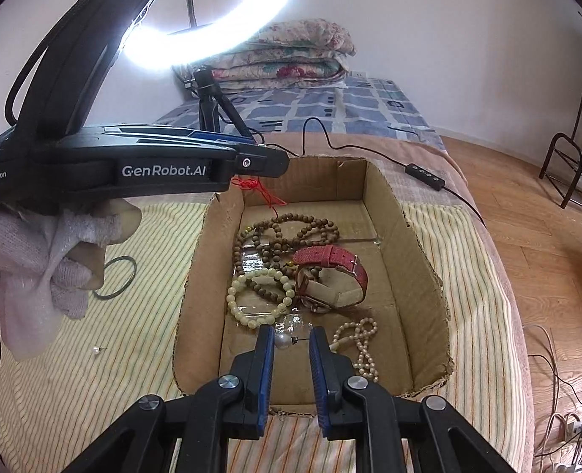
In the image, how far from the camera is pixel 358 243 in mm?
273

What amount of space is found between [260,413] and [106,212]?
0.11 metres

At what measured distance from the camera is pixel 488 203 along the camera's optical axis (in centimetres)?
87.0

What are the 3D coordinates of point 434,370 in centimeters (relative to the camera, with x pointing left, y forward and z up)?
(-9.3, 13.1, -8.2)

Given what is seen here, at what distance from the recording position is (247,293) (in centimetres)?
23.8

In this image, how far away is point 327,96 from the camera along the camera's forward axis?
84.8 centimetres

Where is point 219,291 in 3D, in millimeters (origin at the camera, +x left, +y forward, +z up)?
(63, 220, -48)

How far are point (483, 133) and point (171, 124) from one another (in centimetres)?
176.1

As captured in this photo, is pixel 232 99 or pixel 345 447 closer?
pixel 345 447

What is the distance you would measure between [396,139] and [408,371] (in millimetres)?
473

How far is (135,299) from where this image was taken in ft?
0.80

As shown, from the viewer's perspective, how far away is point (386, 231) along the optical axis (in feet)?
0.82

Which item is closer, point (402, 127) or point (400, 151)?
point (400, 151)

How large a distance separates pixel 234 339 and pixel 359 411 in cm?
15.8

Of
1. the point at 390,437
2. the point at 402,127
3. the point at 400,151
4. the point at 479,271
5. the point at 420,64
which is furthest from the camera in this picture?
the point at 420,64

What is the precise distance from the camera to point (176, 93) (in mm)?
1012

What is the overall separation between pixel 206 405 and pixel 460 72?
1.78m

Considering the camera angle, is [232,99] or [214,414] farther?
[232,99]

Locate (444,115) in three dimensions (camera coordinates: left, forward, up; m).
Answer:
(-0.948, 1.298, 0.787)

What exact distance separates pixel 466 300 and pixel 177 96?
1299 millimetres

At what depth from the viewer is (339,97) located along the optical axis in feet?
2.72

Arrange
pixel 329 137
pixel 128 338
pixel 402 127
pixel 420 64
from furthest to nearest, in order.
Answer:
pixel 420 64, pixel 402 127, pixel 329 137, pixel 128 338

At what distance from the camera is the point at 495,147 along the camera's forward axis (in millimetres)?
1285
